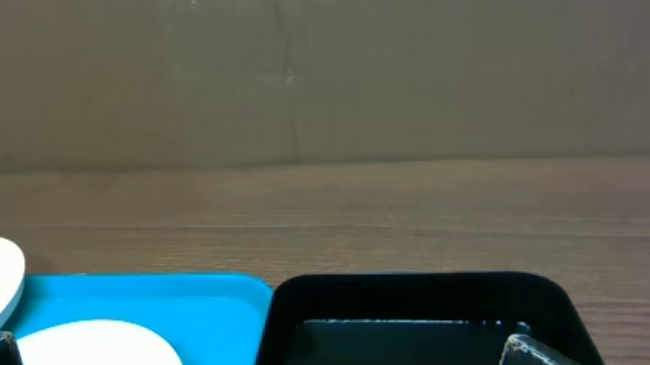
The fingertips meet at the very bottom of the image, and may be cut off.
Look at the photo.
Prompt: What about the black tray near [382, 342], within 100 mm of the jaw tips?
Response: No

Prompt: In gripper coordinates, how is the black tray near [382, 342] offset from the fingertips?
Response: Right by 85 mm; down by 175 mm; forward by 195 mm

